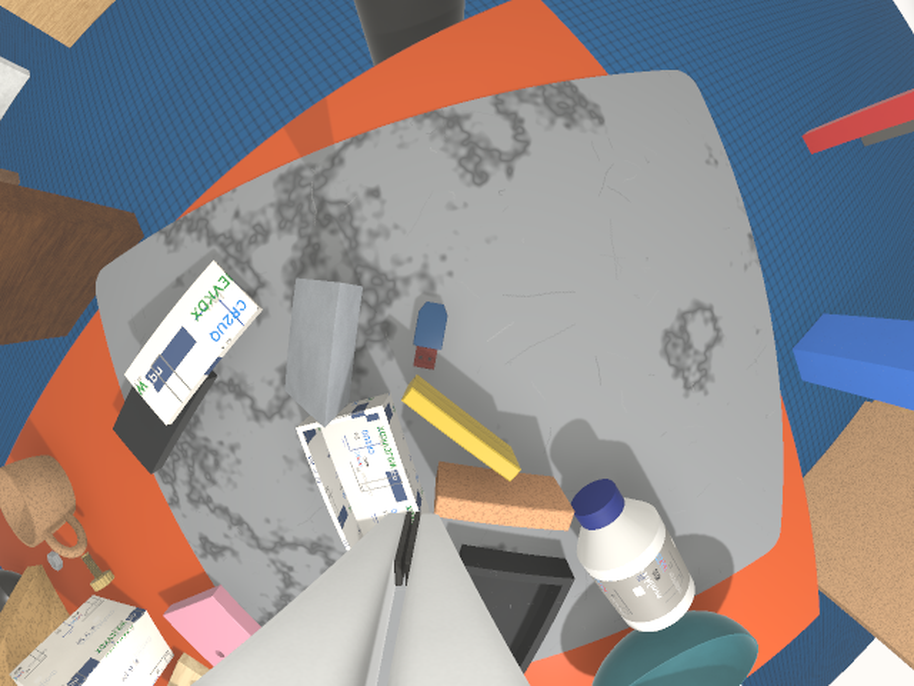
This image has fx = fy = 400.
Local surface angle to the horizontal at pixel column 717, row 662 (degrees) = 66
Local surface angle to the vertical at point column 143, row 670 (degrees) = 0
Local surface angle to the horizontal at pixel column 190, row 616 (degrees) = 0
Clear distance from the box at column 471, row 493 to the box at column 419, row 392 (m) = 0.009
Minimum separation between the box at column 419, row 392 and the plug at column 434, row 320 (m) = 0.005
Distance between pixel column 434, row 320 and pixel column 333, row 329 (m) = 0.063
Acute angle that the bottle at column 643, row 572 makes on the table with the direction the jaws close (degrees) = 55
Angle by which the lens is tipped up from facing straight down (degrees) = 6
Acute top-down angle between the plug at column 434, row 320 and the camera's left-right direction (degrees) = 79
